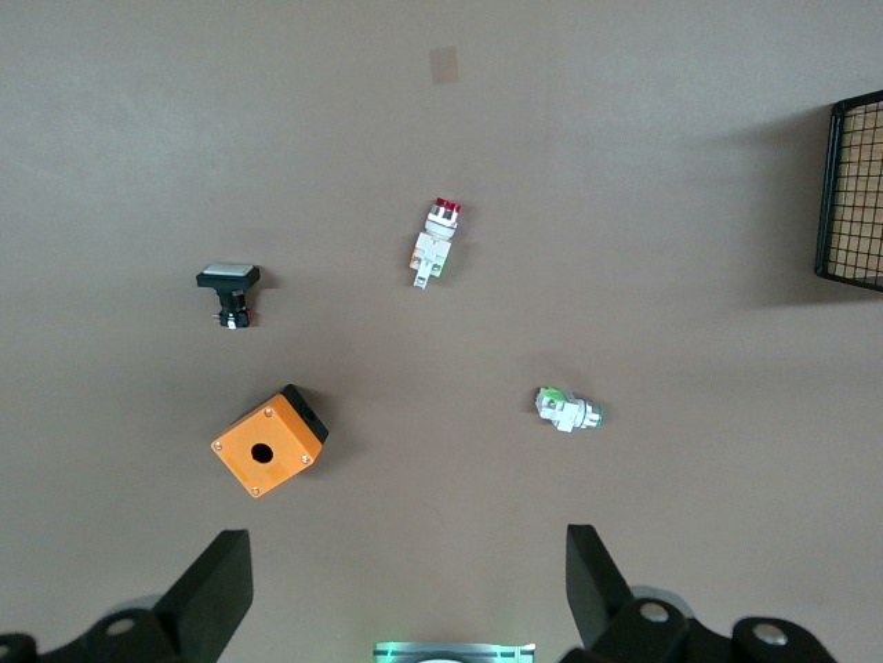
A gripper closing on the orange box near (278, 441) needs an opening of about 9.8 centimeters.
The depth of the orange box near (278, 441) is 51.3 centimeters.
